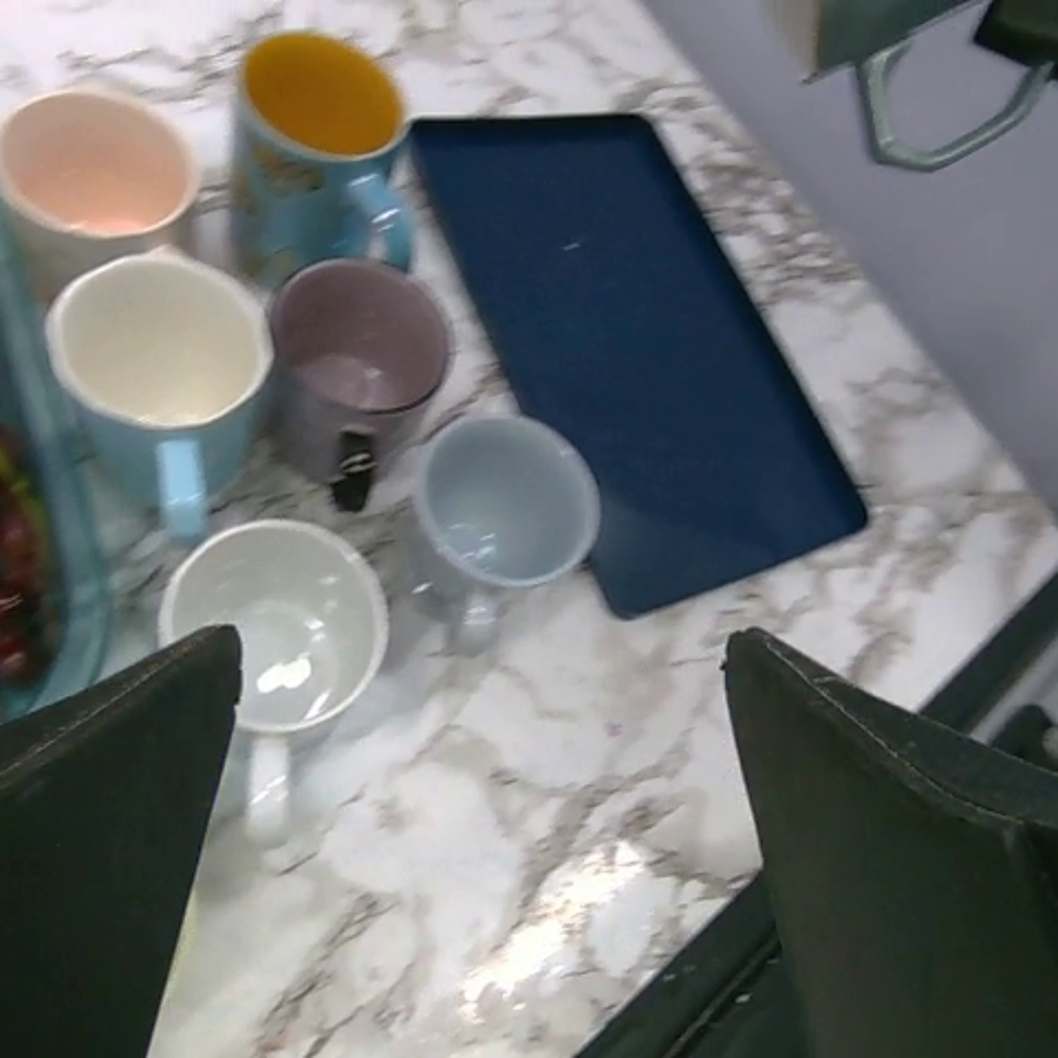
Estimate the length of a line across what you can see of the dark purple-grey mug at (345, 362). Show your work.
True span ≈ 10.9 cm
Edge pixels: (283, 452), (407, 275)
Span in pixels = √((407 − 283)² + (452 − 275)²) = 216 px
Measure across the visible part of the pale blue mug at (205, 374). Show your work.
True span ≈ 8.2 cm
Edge pixels: (86, 433), (271, 343)
Span in pixels = √((271 − 86)² + (433 − 343)²) = 206 px
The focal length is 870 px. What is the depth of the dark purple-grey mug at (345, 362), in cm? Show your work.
Distance = focal length × true span ÷ span in pixels = 870 × 10.9 ÷ 216 = 43.9 cm
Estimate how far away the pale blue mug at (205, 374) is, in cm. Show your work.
Distance = focal length × true span ÷ span in pixels = 870 × 8.2 ÷ 206 = 34.6 cm
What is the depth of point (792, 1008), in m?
0.443
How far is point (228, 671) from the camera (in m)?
0.145
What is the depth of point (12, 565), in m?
0.351
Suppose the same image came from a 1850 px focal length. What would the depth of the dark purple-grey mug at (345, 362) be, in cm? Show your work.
Distance = focal length × true span ÷ span in pixels = 1850 × 10.9 ÷ 216 = 93.4 cm
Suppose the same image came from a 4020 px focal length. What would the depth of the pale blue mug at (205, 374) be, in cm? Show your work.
Distance = focal length × true span ÷ span in pixels = 4020 × 8.2 ÷ 206 = 160.0 cm
